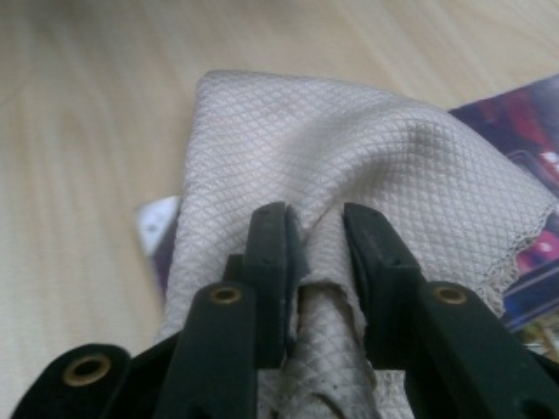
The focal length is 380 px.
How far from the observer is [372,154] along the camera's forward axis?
91 mm

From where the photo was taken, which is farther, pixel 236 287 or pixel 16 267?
pixel 16 267

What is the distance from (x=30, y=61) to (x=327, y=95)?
0.120 meters

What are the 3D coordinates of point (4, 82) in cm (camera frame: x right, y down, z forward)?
(-10.4, -4.8, 14.3)

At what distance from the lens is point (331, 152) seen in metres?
0.093

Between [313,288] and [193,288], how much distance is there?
0.028m

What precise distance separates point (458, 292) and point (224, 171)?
0.062 metres

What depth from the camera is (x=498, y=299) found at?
0.100m

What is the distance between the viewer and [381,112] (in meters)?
0.096

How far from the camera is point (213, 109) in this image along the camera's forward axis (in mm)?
110

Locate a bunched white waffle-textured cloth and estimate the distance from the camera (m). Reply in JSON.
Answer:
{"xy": [364, 166], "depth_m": 0.091}

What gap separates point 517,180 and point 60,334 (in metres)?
0.133

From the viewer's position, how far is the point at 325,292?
0.076 meters

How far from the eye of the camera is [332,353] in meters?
0.070

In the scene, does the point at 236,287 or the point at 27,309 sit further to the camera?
the point at 27,309

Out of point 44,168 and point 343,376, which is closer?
point 343,376

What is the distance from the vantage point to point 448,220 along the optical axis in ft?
0.310

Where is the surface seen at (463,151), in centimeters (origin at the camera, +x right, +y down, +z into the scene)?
(4.7, -1.5, 9.6)
